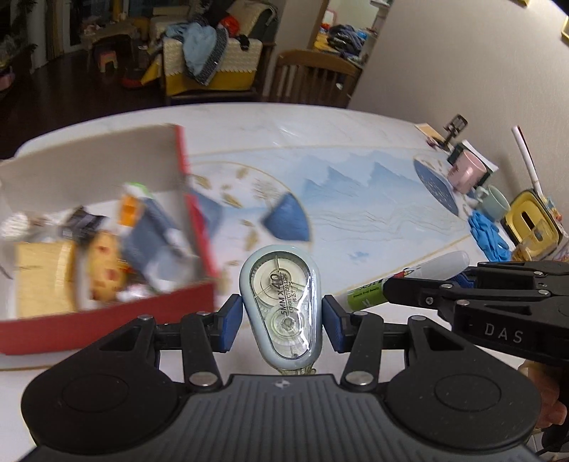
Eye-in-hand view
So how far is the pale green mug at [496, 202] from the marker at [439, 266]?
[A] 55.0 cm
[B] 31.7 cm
A

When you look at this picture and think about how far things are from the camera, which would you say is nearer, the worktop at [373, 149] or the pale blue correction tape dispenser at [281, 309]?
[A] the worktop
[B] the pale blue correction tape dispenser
B

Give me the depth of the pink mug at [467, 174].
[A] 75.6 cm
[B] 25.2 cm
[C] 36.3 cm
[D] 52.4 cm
D

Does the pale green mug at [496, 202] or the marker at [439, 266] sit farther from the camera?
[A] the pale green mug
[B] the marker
A

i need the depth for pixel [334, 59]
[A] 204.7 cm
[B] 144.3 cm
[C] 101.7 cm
C

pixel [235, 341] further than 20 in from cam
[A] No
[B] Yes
A

